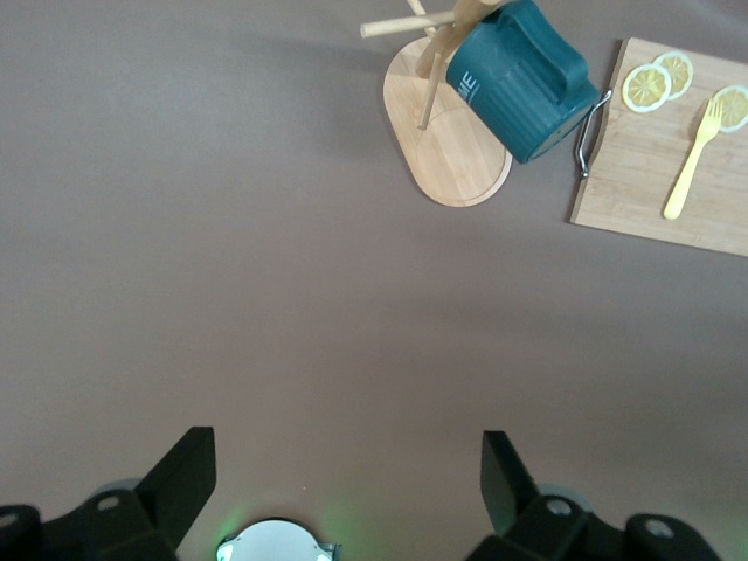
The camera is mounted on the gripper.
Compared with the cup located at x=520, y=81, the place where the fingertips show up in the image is lower.
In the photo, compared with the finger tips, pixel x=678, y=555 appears lower.
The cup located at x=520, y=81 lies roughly 29.3 centimeters from the fingertips.
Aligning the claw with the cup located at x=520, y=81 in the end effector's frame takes 11.5 centimeters to the right and 19.7 centimeters up.
